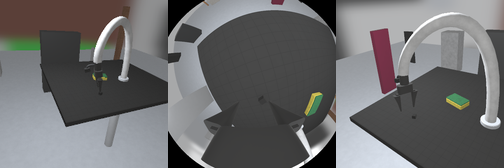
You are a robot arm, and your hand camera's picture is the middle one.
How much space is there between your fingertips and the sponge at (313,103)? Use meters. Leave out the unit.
0.264

